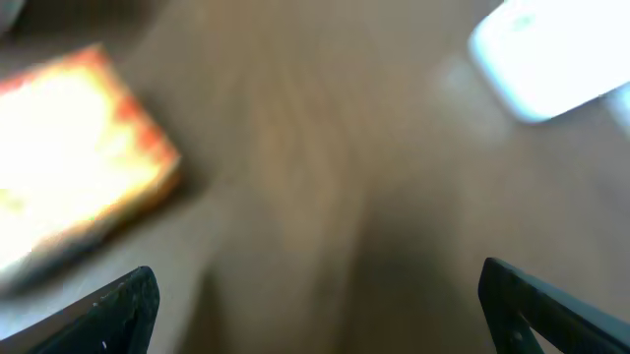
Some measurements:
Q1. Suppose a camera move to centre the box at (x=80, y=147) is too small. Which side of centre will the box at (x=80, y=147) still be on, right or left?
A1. Left

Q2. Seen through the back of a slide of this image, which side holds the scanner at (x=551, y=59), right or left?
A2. Left

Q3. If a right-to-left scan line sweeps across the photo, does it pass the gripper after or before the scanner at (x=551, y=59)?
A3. After

